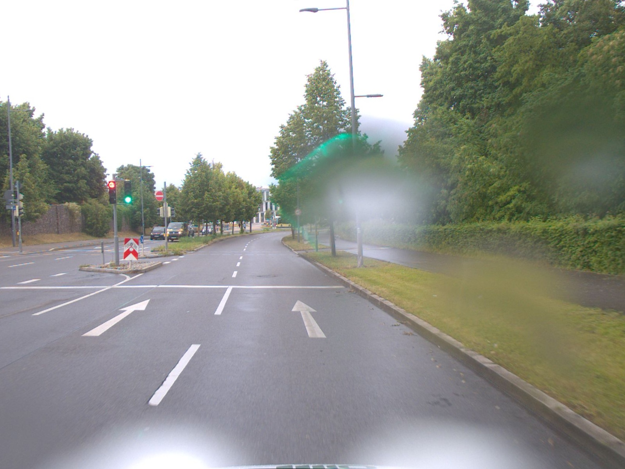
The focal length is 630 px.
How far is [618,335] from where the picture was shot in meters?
7.21

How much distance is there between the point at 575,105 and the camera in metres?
22.5

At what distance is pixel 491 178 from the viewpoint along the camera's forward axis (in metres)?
26.4

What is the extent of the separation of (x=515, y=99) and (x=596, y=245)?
16.9 meters

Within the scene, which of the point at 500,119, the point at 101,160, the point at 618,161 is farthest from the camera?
the point at 101,160

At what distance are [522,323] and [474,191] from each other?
18.7 m

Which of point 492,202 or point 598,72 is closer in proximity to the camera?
point 598,72

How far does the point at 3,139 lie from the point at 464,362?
181ft

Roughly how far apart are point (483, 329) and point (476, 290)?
4.18m

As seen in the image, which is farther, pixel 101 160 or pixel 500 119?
pixel 101 160

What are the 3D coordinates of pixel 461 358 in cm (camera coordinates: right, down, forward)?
(173, 137, 739)

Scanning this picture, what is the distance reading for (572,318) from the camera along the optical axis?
8.48 metres

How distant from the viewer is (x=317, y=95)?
3156 centimetres

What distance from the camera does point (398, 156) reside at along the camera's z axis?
47.1m

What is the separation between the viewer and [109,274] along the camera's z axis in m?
19.4

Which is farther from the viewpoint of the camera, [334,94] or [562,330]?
[334,94]

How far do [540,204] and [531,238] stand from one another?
3194mm

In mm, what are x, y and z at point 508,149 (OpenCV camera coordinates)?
(8977, -3707, 29132)

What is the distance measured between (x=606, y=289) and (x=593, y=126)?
11.1 m

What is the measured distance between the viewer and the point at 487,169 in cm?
2717

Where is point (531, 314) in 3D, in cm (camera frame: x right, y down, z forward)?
(316, 110, 922)

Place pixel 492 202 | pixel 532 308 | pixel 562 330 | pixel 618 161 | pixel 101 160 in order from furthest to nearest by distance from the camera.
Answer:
pixel 101 160 → pixel 492 202 → pixel 618 161 → pixel 532 308 → pixel 562 330

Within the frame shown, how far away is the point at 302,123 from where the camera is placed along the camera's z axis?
97.4ft
